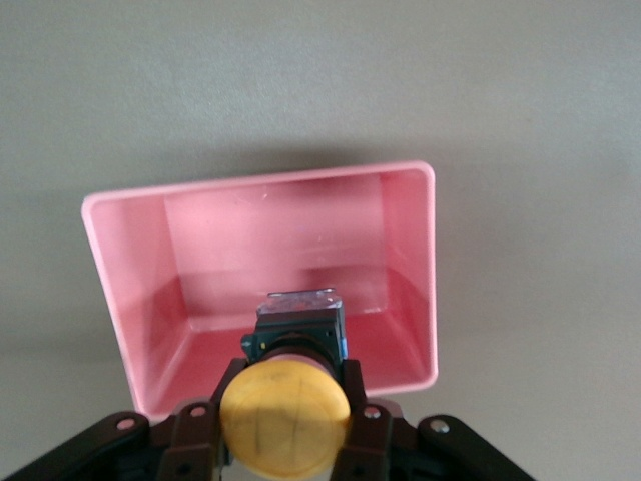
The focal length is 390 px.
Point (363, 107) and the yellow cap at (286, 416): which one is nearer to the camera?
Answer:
The yellow cap at (286, 416)
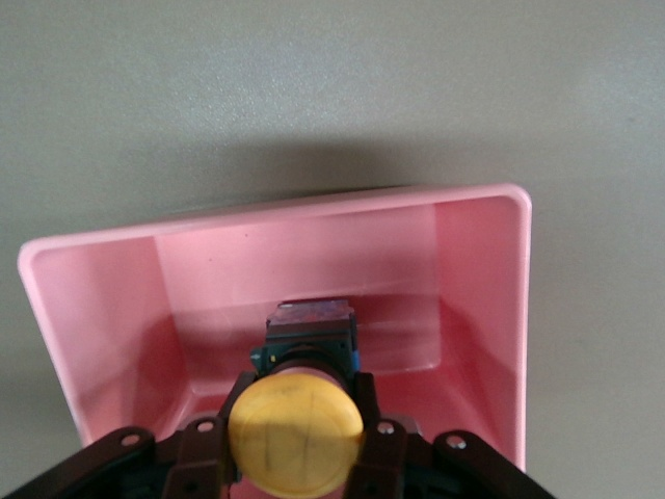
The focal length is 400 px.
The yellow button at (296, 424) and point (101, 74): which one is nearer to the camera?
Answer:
The yellow button at (296, 424)
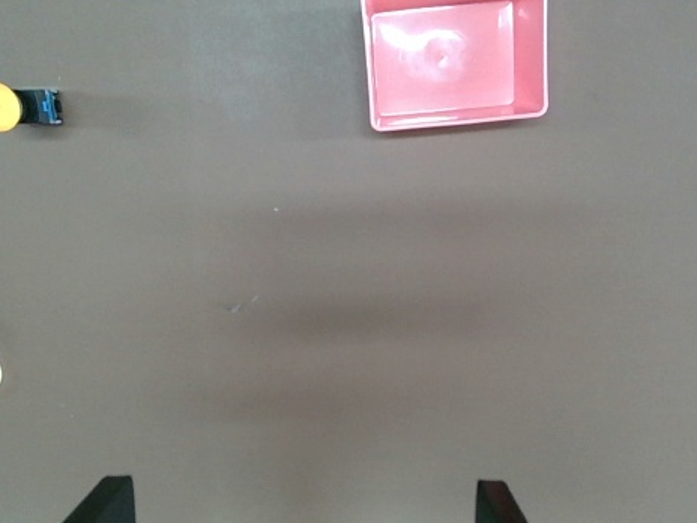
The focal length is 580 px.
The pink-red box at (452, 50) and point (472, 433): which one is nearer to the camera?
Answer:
The pink-red box at (452, 50)
